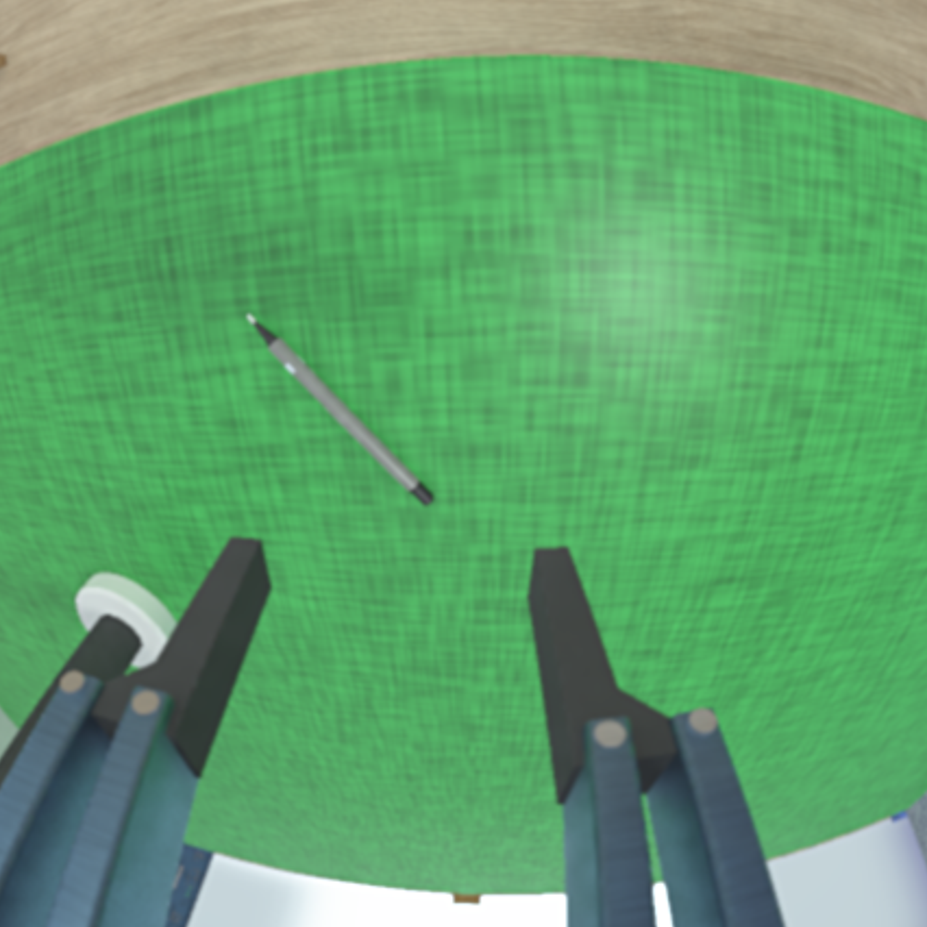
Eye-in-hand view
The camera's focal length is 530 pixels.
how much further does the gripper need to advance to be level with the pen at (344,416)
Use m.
0.139 meters
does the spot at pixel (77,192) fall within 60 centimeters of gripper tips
yes
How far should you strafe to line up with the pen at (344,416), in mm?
left 38 millimeters
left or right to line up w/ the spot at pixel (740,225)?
right
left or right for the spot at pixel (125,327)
left
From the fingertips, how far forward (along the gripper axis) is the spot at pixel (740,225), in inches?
5.3 inches
